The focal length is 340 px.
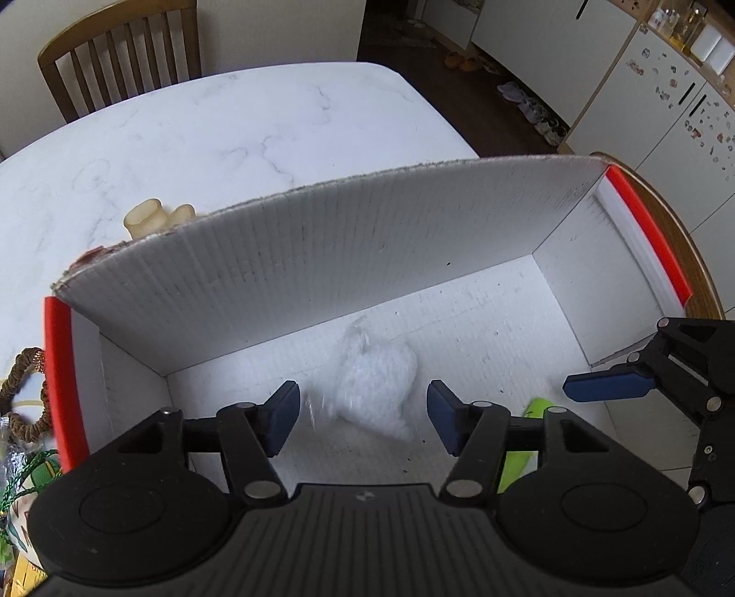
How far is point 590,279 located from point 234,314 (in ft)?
0.708

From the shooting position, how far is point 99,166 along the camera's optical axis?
226 millimetres

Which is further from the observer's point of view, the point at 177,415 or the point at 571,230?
the point at 571,230

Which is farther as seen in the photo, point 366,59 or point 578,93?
point 366,59

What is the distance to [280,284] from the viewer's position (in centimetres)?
14.4

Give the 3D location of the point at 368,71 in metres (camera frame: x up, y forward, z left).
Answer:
(0.266, 0.327, -0.005)

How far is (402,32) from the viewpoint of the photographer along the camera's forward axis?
73.98 inches

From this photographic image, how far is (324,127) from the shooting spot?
0.273m

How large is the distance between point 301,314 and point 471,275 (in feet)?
0.392

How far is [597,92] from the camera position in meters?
1.144

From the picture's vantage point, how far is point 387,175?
0.112m

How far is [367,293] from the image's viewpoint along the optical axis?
0.189 metres

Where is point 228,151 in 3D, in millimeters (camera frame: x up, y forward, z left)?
(127, 248, 112)

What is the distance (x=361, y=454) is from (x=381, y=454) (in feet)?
0.035

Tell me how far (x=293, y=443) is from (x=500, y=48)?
232.2cm

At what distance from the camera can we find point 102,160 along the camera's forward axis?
9.01 inches

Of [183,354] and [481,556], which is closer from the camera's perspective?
[481,556]
